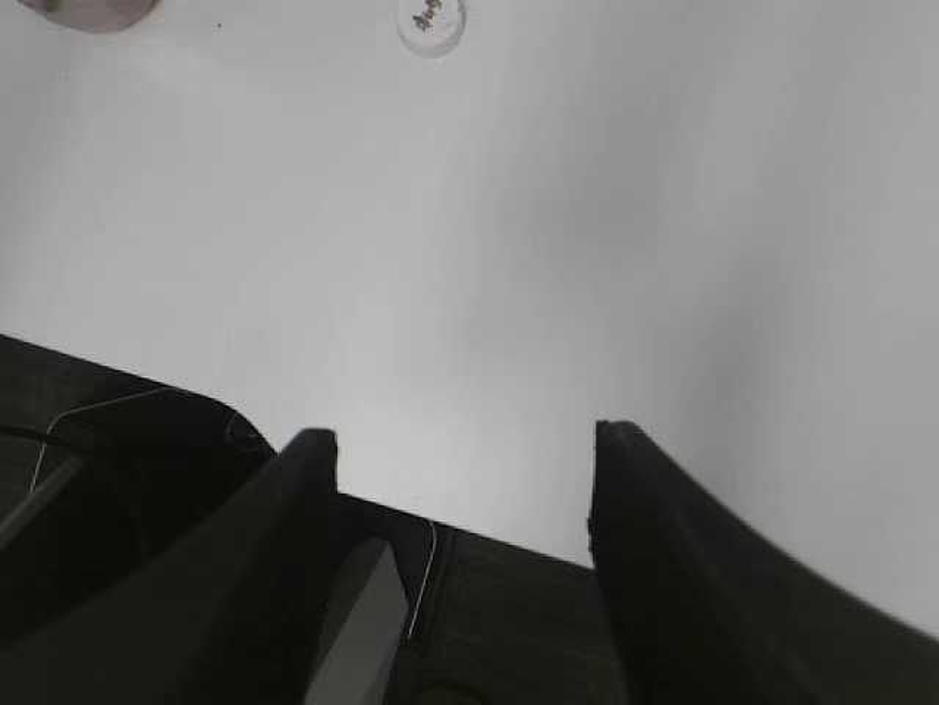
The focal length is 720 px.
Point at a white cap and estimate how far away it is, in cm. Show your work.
Location: (432, 43)
Edge pixels: (398, 29), (462, 29)
Apparent span = 462 - 398 = 64 px
Physical span: about 2.8 cm
Distance from the camera = focal length * physical span / apparent span = 720 * 2.8 / 64 = 31.5 cm
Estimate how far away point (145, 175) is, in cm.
32.8
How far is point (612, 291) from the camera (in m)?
0.325
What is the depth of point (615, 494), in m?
0.104
